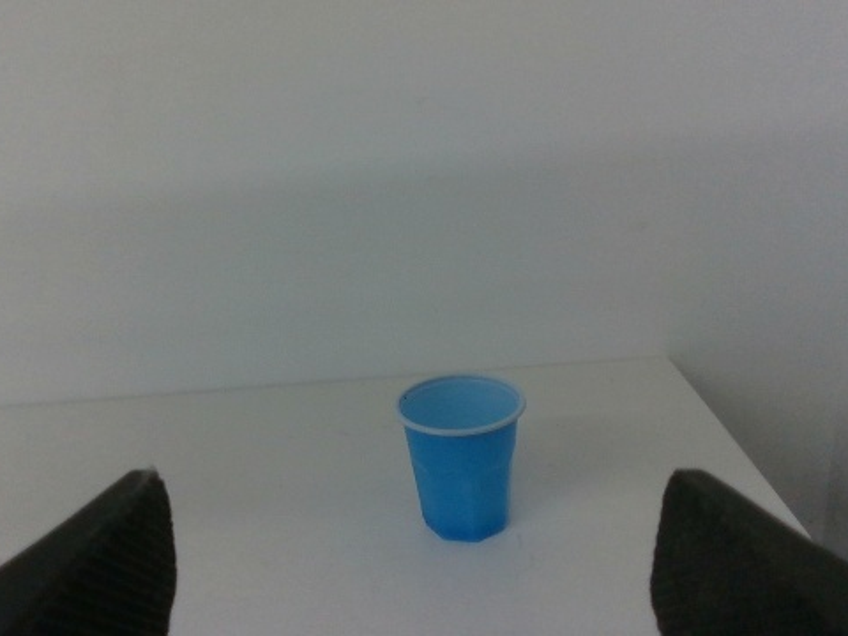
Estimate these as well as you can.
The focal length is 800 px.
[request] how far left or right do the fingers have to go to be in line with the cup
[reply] right by 40mm
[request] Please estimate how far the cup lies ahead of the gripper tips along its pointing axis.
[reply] approximately 261mm
